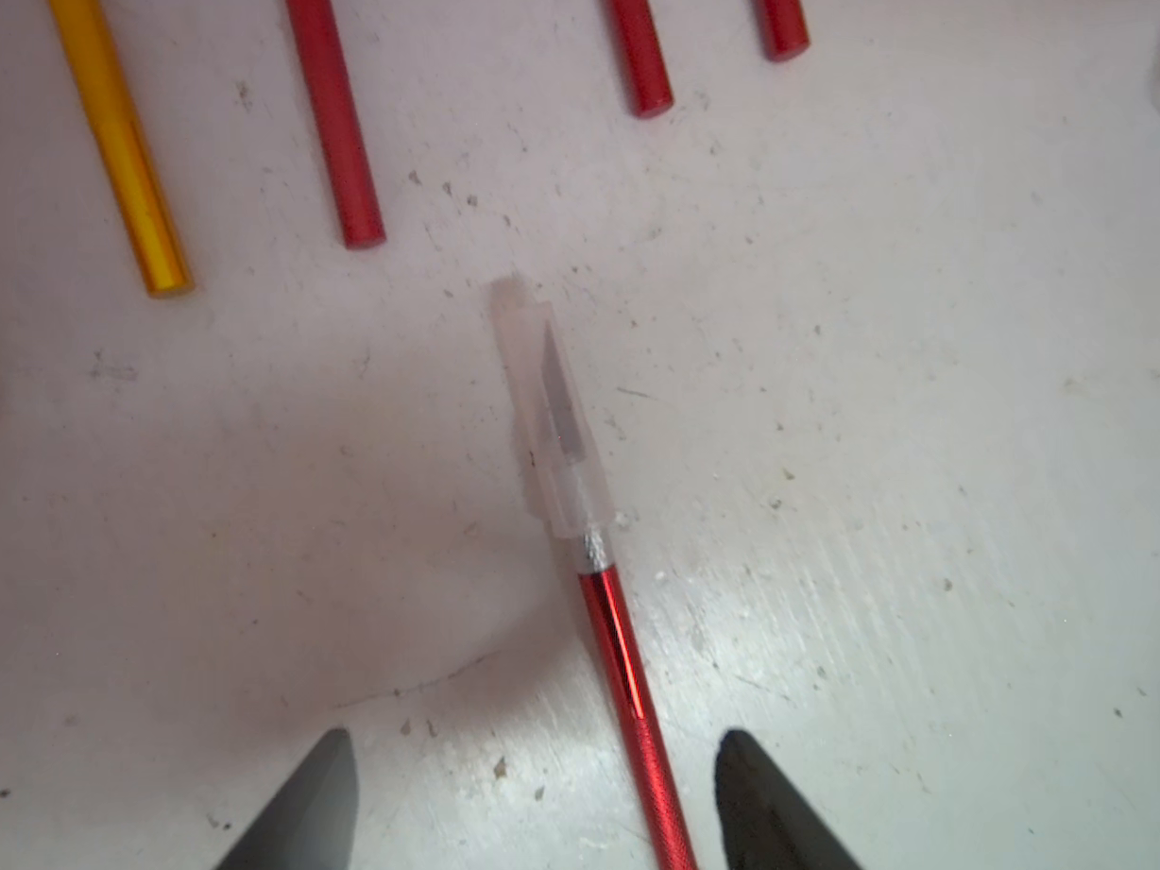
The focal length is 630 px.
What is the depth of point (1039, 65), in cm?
13.8
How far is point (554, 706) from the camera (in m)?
0.126
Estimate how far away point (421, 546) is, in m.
0.121
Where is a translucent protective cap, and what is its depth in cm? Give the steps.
Pixel: (565, 458)
Opposite edges: (520, 305), (584, 534)
Size in the image = √((584 − 520)² + (534 − 305)²) = 238 px
Physical size ≈ 4.3 cm
Depth = focal length × physical size / size in the image = 630 × 4.3 / 238 = 11.4 cm
